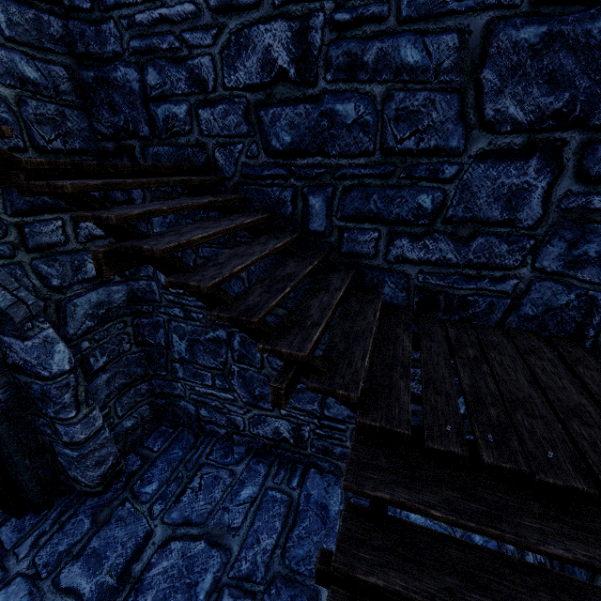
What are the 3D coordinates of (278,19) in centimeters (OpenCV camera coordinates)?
(-21, -270, 288)

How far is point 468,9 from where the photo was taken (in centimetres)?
244

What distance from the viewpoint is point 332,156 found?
319cm

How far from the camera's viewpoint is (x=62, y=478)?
4.73 metres

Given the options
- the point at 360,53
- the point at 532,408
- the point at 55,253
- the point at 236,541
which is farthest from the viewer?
the point at 236,541

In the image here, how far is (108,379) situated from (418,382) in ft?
15.3

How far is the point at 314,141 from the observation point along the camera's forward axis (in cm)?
319

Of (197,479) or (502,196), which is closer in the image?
(502,196)

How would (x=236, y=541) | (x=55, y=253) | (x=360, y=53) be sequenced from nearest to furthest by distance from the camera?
1. (x=360, y=53)
2. (x=55, y=253)
3. (x=236, y=541)

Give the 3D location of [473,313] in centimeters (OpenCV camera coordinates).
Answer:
(192, 14, 332)

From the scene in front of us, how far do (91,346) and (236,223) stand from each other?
3273 millimetres

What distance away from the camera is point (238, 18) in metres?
2.99

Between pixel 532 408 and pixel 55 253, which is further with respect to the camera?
pixel 55 253

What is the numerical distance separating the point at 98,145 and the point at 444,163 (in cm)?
425

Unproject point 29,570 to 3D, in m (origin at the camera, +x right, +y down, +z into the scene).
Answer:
(-3.45, 3.43, 3.82)

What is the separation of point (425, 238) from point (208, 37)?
3.11 meters

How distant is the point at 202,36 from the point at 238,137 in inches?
39.6

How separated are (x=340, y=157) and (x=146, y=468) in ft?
18.6

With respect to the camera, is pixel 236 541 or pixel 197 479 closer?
pixel 236 541

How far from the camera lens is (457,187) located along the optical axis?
2.93 metres

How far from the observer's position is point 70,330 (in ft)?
13.4

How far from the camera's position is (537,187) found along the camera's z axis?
2.73 metres

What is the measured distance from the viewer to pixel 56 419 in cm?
403
